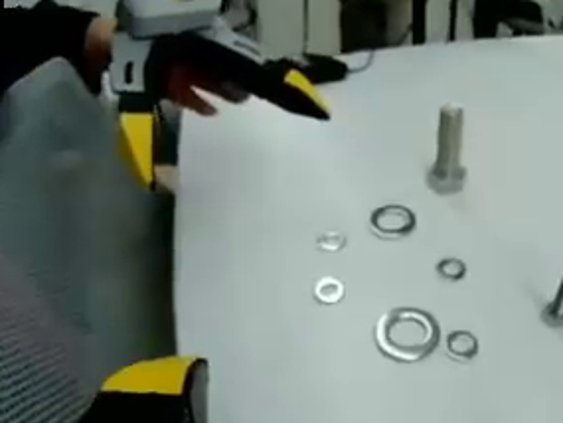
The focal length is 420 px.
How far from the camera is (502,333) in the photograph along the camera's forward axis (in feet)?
0.666

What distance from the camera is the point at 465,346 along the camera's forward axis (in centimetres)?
20.3

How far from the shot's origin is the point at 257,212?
0.332 meters

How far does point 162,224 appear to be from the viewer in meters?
0.354

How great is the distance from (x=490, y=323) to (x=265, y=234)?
0.550ft

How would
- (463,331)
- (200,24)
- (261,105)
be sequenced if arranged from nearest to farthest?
(463,331) → (200,24) → (261,105)

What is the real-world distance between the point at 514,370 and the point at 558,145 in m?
0.265

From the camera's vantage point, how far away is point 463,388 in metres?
0.184

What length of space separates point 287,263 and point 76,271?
14.1 cm

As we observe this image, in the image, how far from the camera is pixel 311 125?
1.433 ft

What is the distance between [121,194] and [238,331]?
0.518ft

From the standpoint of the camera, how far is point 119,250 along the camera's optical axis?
29.4 centimetres

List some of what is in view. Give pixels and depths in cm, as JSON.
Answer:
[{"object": "large upright bolt", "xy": [445, 149], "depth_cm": 29.6}]

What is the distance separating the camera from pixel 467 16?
201.2 cm

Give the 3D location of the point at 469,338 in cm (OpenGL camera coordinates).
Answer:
(9.9, -7.2, -20.6)

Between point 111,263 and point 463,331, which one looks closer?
point 463,331

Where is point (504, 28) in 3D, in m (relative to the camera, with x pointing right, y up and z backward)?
(1.279, 1.104, -2.067)

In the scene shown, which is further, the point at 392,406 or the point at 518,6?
the point at 518,6
